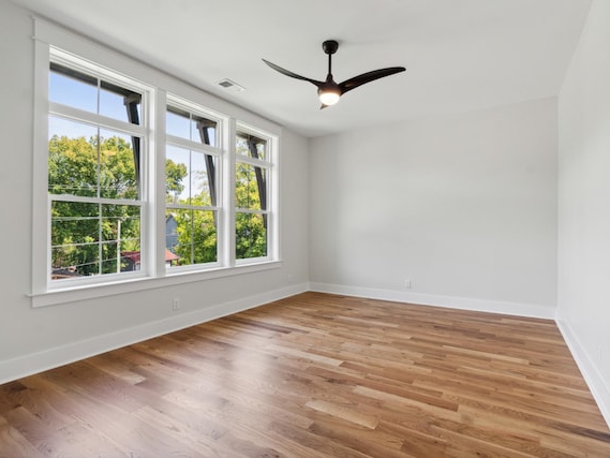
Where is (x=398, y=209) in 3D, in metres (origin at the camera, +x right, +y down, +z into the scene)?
(1.52, -0.31, 5.09)

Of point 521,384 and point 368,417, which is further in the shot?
point 521,384

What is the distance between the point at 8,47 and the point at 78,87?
0.55 metres

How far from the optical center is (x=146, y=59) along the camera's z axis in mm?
3293

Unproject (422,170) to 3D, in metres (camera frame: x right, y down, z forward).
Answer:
(1.85, -0.92, 4.90)

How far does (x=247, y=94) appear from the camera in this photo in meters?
4.10

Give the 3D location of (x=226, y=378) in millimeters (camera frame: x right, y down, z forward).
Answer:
(-603, 1157, 2479)

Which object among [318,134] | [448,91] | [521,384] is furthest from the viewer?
[318,134]

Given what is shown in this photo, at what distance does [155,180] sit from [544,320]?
4.97 m

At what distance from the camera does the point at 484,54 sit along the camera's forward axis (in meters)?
3.03

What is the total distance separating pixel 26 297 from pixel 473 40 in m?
4.34

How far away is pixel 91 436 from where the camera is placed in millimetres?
1802

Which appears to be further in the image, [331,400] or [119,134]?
[119,134]

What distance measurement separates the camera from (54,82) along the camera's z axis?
112 inches

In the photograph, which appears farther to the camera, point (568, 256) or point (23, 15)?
point (568, 256)

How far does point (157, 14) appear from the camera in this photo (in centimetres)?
258

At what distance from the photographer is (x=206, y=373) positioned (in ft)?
8.37

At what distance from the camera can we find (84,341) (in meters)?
2.88

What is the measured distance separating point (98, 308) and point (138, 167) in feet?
4.86

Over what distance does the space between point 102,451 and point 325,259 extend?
4444mm

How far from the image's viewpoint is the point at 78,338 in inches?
112

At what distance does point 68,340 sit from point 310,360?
209 centimetres

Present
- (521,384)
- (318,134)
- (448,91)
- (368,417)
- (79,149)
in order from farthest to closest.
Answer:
(318,134) > (448,91) > (79,149) > (521,384) > (368,417)
